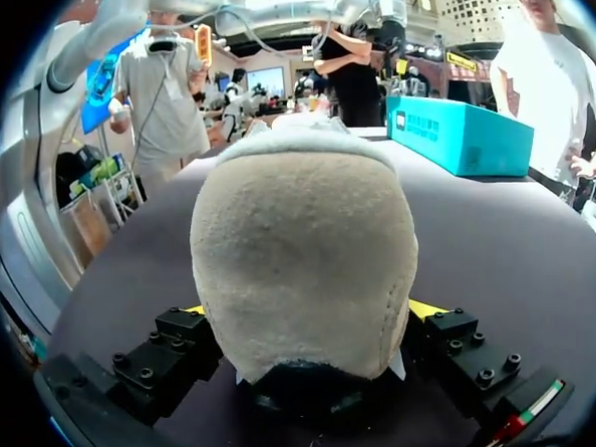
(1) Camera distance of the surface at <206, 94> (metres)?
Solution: 3.27 metres or so.
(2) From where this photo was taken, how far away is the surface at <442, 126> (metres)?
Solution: The camera is 0.31 metres from the surface at <442, 126>.
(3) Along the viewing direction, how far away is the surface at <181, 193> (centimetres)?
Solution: Roughly 38 centimetres.
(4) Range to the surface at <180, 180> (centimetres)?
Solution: Depth: 47 centimetres.
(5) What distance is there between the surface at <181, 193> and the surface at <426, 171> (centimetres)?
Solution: About 48 centimetres, straight-line.
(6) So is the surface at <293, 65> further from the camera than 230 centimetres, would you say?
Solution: yes
